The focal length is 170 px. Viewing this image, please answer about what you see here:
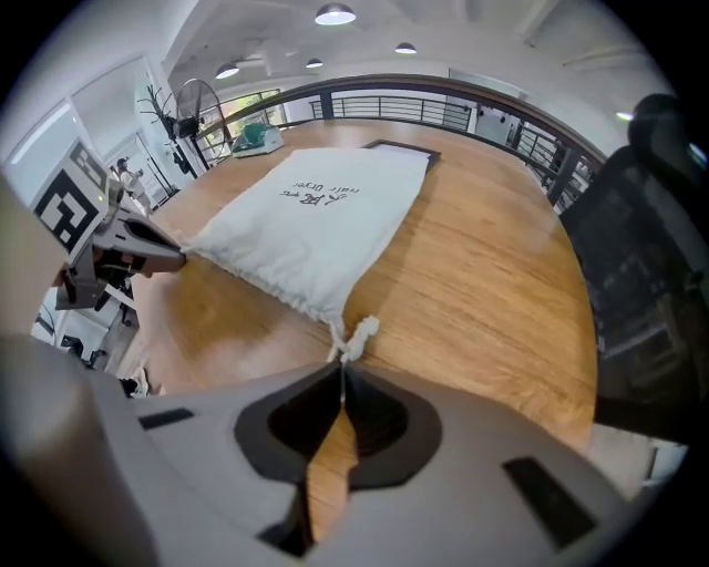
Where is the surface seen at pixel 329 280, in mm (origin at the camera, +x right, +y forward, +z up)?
(-12, 127, 1)

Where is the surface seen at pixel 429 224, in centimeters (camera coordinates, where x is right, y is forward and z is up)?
(9.6, 17.4, 6.7)

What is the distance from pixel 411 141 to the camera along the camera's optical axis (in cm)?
35.6

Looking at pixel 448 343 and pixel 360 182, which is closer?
pixel 448 343

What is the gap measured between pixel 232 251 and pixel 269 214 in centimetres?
6.7

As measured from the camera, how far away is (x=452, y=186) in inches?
8.57

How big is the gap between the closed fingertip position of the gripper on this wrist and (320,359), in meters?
0.014

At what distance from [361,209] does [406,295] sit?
101mm

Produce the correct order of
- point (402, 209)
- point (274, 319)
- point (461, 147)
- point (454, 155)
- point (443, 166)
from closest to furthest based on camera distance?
point (274, 319) → point (402, 209) → point (443, 166) → point (454, 155) → point (461, 147)

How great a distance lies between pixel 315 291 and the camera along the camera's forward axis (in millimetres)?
124

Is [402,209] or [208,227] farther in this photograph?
[208,227]

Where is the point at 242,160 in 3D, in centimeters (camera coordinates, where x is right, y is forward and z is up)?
(-32.1, 40.5, 38.4)

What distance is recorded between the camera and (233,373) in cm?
10.8

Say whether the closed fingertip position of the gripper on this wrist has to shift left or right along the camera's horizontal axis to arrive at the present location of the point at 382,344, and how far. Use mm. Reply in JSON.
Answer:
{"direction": "right", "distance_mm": 34}

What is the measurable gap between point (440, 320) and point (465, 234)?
11.5 cm

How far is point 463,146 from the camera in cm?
35.4

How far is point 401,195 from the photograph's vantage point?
0.175 m

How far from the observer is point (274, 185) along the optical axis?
23.1 cm

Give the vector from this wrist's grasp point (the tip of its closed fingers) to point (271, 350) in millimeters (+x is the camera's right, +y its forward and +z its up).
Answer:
(-48, 10, 1)

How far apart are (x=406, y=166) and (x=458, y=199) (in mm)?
89

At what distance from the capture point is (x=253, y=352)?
11.6 centimetres

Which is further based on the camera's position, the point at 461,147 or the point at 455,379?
the point at 461,147

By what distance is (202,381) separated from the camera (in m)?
0.103

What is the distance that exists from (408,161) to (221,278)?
0.968ft

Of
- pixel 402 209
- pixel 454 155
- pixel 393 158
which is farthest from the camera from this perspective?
pixel 454 155

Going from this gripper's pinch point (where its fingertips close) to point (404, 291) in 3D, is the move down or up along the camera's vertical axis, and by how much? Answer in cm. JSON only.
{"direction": "up", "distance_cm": 4.5}

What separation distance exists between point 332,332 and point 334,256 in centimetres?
6.3
